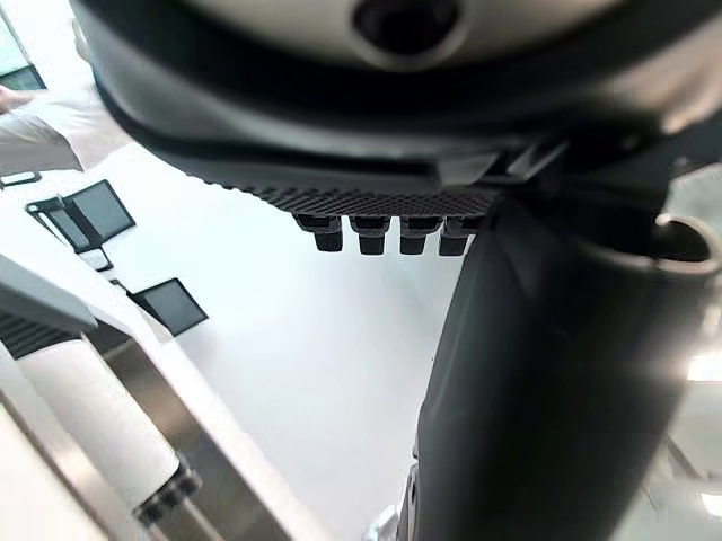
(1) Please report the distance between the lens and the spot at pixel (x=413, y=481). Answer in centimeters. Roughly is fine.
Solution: Close to 9 centimeters.
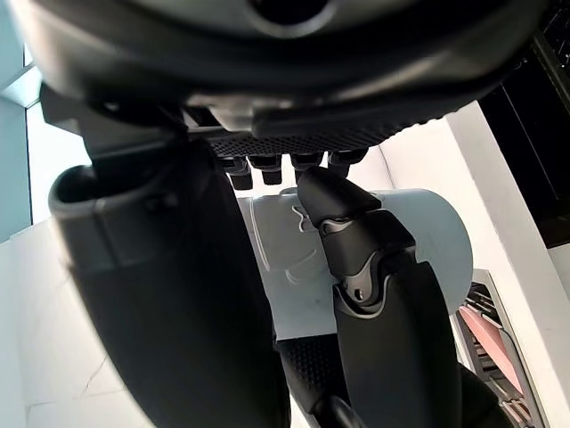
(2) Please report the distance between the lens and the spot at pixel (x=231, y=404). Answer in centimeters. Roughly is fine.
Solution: Close to 6 centimeters.
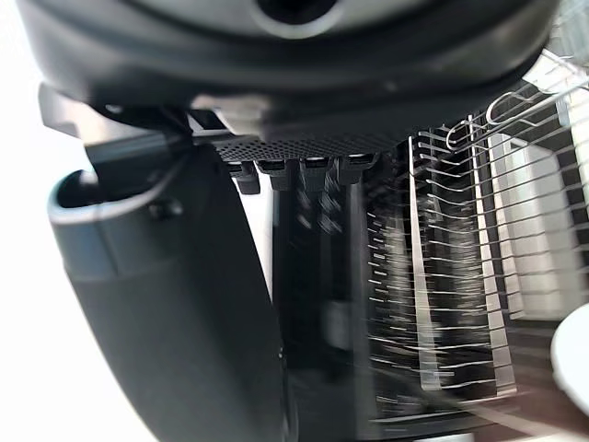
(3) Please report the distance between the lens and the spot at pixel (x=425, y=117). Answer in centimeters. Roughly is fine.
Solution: Close to 6 centimeters.
